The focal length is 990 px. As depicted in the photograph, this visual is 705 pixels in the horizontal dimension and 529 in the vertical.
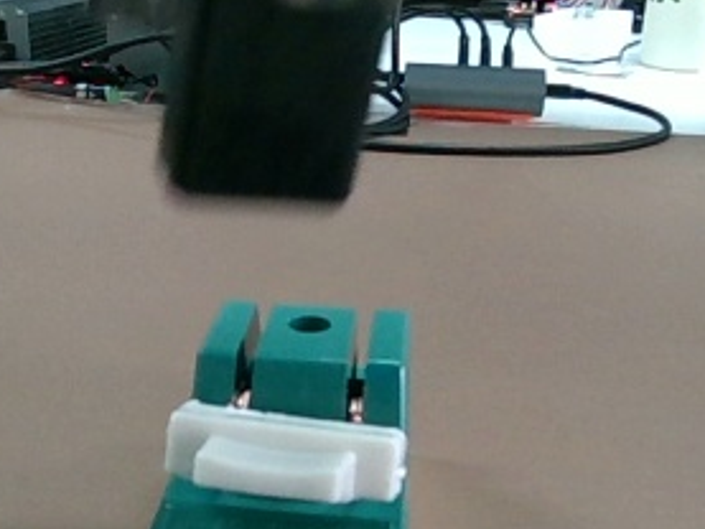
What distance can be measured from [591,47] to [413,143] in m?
0.50

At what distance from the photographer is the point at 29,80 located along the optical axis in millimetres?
664

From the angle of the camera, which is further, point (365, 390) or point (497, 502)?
point (497, 502)

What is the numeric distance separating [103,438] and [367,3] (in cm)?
15.7

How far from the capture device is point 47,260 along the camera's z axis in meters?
0.37

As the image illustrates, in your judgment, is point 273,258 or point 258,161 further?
point 273,258

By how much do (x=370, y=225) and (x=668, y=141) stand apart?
0.25 meters

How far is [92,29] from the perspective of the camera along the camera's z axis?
770mm

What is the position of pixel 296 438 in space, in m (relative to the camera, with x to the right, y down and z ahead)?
(-0.009, 0.028, 0.155)

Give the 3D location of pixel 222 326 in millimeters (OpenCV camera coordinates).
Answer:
(-27, 13, 202)

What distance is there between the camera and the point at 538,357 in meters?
0.31

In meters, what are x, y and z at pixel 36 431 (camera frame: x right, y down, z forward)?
(-0.083, 0.044, 0.255)

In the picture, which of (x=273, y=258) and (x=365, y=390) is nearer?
(x=365, y=390)

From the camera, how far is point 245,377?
0.648 feet

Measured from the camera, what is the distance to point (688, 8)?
911 millimetres

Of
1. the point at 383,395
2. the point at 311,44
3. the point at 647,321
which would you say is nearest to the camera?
the point at 311,44

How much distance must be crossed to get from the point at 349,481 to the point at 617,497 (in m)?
0.10

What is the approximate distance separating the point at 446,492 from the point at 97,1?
134mm

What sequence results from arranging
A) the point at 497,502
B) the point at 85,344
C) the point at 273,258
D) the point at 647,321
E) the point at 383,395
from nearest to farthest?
the point at 383,395
the point at 497,502
the point at 85,344
the point at 647,321
the point at 273,258

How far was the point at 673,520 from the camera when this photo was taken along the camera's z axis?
22.5 centimetres

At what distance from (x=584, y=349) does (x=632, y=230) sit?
13.6cm

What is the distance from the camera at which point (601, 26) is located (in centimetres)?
102.3

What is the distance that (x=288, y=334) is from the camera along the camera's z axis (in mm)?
198
